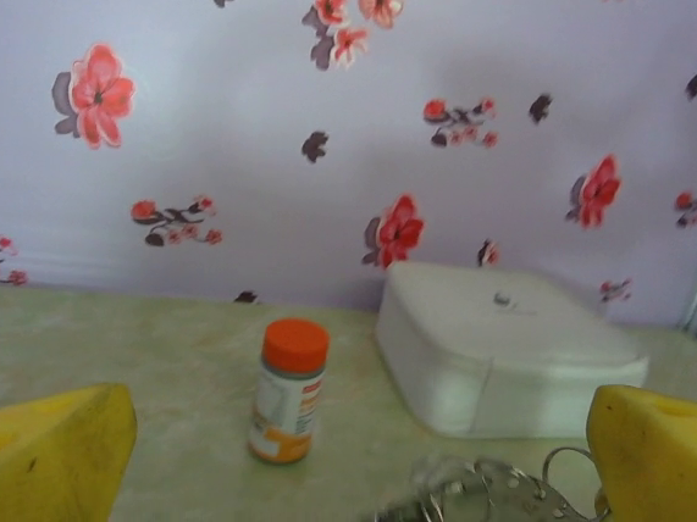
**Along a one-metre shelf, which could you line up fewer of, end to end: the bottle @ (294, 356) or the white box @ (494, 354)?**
the white box

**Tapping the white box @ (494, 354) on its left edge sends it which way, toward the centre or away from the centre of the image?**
away from the centre

